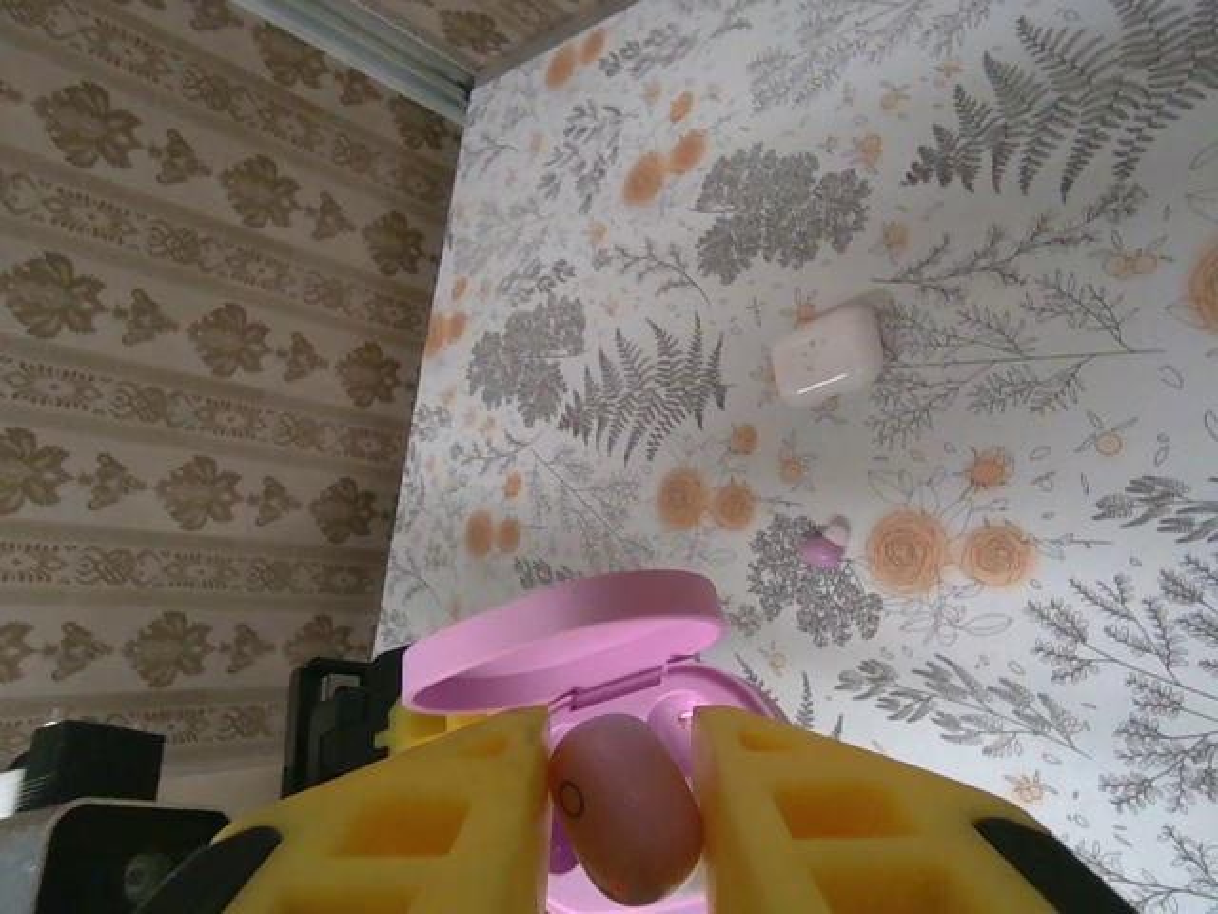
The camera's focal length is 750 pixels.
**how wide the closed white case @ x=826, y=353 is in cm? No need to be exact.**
6

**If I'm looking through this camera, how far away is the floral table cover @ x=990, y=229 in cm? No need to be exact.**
35

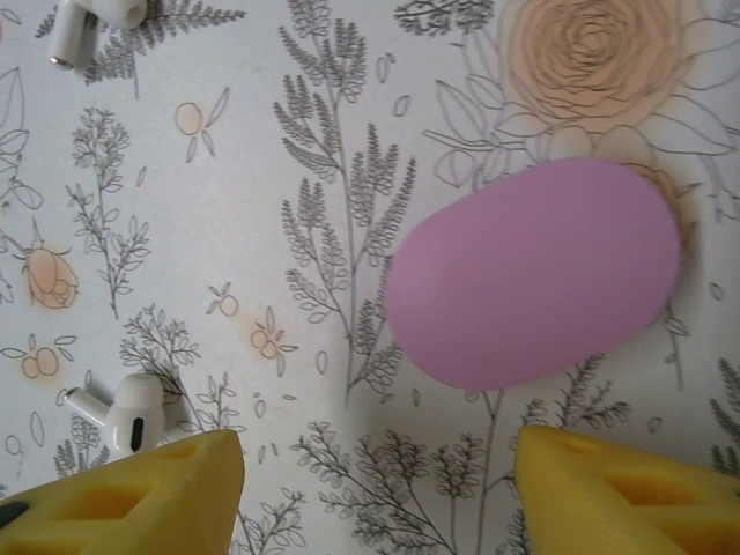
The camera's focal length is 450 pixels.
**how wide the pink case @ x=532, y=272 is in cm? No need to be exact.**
4

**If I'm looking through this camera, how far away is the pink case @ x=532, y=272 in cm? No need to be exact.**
10

